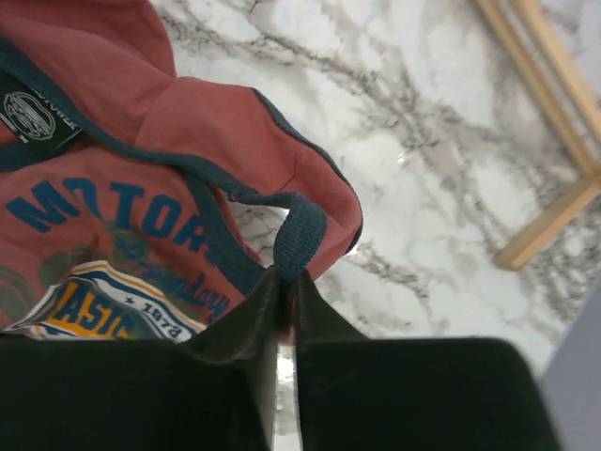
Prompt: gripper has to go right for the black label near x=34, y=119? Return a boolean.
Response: False

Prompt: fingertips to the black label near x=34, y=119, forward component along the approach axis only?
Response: Close to 0.094 meters.

